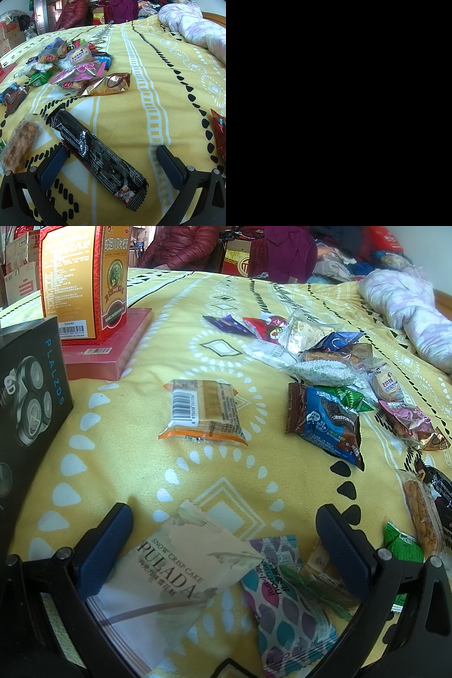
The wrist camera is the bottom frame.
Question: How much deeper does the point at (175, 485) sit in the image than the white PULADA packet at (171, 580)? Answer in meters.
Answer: 0.034 m.

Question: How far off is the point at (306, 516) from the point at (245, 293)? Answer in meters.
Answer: 0.606 m.

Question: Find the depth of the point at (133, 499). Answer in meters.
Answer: 0.102 m.

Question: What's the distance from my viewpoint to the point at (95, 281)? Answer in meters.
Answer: 0.120 m.

